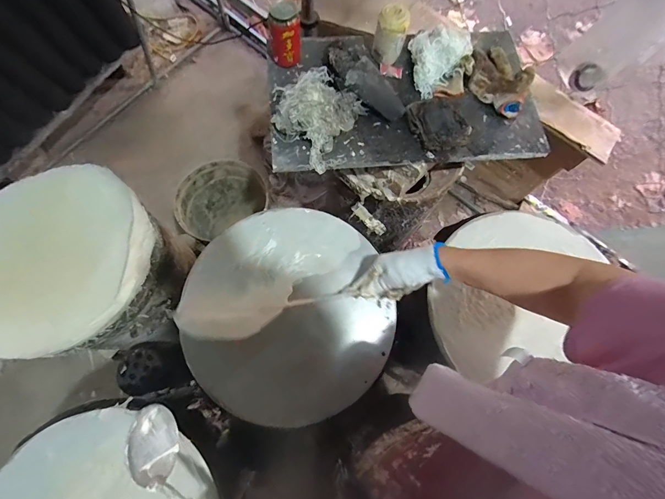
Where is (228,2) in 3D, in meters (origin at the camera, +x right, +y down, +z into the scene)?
(-0.624, -1.483, 1.978)

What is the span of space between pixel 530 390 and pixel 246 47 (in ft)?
6.83

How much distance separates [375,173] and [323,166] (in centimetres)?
18.5

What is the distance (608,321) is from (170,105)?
2003mm

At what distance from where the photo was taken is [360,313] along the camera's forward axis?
0.61 meters

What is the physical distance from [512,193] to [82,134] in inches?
81.71

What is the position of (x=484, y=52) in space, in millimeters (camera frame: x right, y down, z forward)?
(372, -484, 812)

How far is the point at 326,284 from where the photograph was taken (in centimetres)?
60.9

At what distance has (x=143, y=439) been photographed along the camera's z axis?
1.384 ft

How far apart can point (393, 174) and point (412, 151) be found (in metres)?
0.08

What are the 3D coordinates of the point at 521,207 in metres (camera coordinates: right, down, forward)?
(0.913, -0.203, 1.594)

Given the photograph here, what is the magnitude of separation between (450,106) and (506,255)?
425 millimetres

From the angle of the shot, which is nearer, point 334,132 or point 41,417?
point 334,132

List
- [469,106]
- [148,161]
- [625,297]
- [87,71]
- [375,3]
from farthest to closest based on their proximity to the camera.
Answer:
[148,161]
[87,71]
[375,3]
[469,106]
[625,297]

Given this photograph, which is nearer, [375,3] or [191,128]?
[375,3]

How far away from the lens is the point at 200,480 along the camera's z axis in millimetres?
528

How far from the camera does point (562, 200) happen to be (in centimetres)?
167.5

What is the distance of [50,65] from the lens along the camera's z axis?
131.4cm

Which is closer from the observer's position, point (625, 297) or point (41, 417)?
point (625, 297)

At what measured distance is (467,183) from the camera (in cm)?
159.8

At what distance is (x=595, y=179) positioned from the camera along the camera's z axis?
1758 millimetres

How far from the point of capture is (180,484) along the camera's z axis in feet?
1.68

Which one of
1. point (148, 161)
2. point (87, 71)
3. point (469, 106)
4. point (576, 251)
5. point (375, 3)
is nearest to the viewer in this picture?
point (576, 251)
